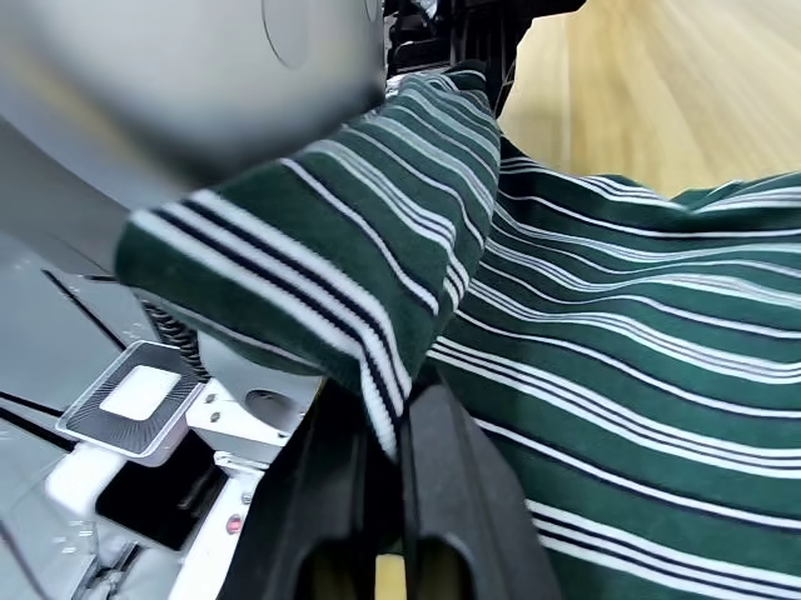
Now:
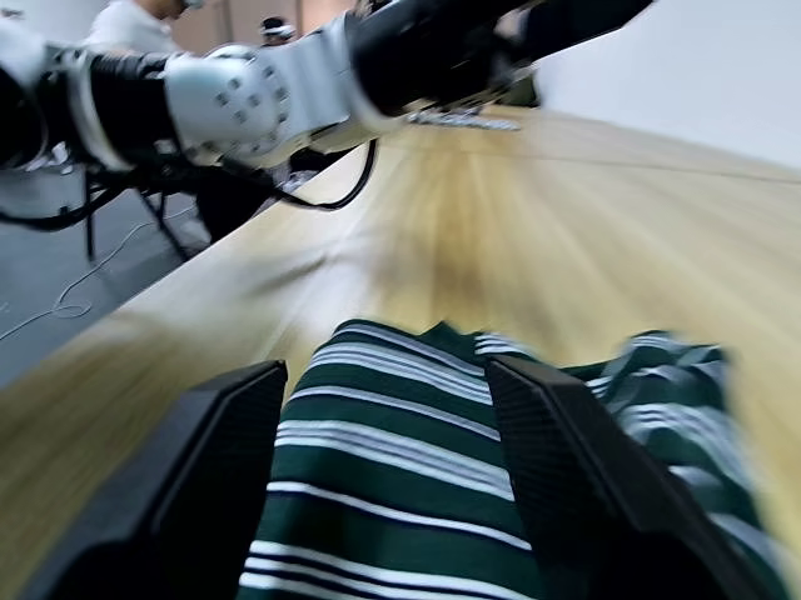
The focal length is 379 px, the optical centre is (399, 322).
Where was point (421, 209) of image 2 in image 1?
[628, 58]
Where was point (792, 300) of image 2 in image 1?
out of view
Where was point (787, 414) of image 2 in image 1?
out of view
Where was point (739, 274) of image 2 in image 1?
out of view
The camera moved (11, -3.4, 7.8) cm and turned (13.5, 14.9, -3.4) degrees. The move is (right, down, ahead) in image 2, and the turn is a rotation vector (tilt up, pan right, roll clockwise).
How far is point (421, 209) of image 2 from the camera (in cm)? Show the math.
In image 1: (628, 58)
Lens distortion: small
With the camera's turn undone = (628, 58) rotated by (-13.5, -14.9, 3.4) degrees = (502, 201)
Shift in x = 502 - 421 = 81 px
Pixels from centre = 502 - 399 = 103 px
Depth = (focal length × move right - pixels from centre × move ahead) / shift = (379 × 11 - 103 × 7.8) / 81 = (4169 - 803.4) / 81 = 3365.6 / 81 = 41.6 cm
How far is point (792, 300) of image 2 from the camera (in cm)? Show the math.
In image 1: out of view, so can't triangulate
Depth ≈ 28.9 cm
